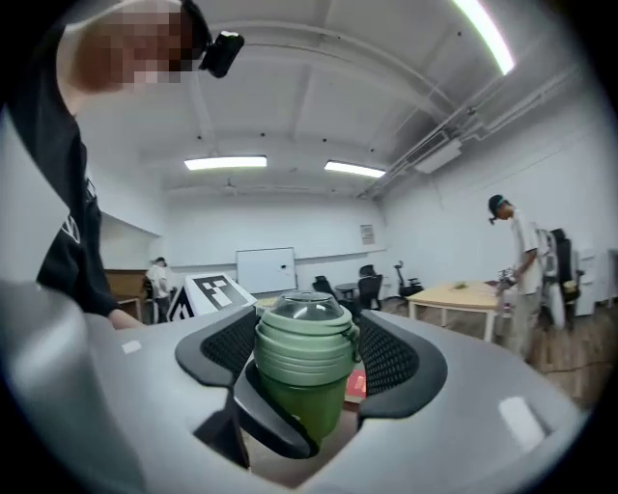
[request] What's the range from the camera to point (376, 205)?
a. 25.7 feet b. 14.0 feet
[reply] b. 14.0 feet
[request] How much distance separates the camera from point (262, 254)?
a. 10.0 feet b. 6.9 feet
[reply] a. 10.0 feet
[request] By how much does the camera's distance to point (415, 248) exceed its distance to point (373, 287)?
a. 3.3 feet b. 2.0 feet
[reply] a. 3.3 feet
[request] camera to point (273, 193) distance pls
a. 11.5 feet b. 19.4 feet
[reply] a. 11.5 feet
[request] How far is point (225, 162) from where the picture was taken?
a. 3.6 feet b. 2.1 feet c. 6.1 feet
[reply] c. 6.1 feet
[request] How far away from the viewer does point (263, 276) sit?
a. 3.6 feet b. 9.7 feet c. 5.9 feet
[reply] b. 9.7 feet
